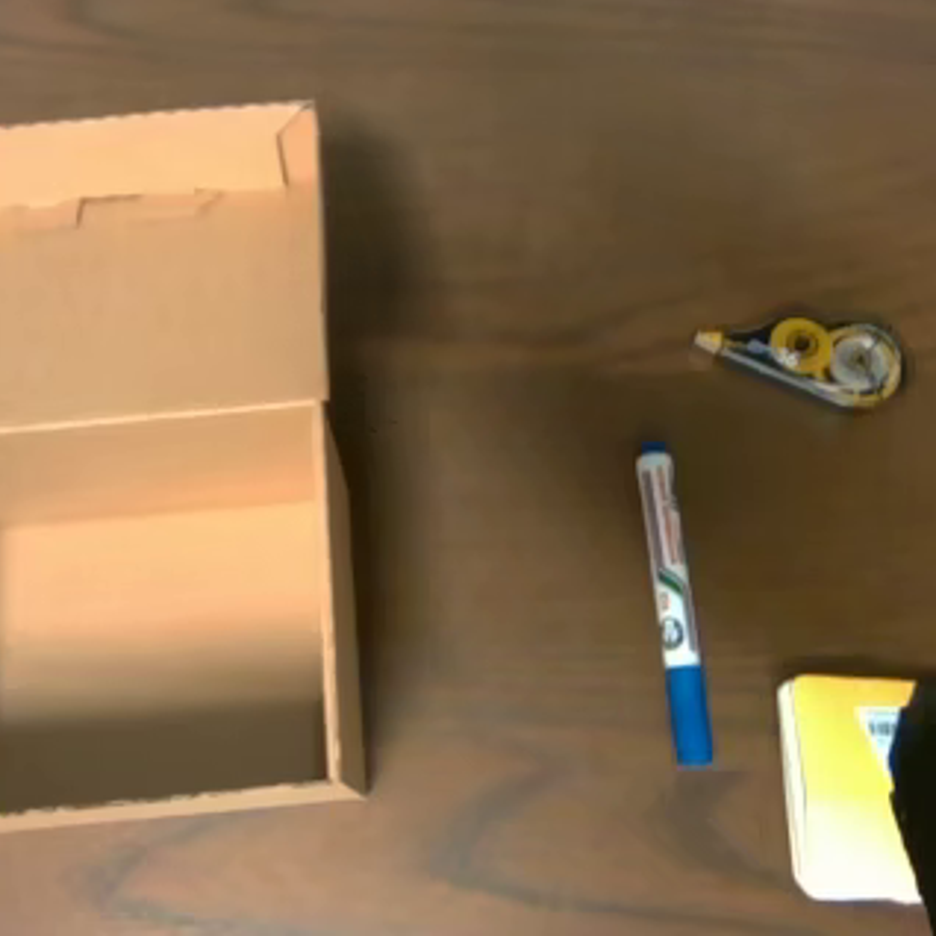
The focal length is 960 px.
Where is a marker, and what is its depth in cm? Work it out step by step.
Pixel: (654, 460)
Opposite edges: (652, 442), (696, 763)
Size in the image = sqrt((696 - 652)^2 + (763 - 442)^2) = 324 px
Physical size ≈ 13.5 cm
Depth = focal length * physical size / size in the image = 960 * 13.5 / 324 = 40.0 cm
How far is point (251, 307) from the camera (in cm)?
38.5
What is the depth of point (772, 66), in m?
0.535
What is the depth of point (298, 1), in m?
0.566
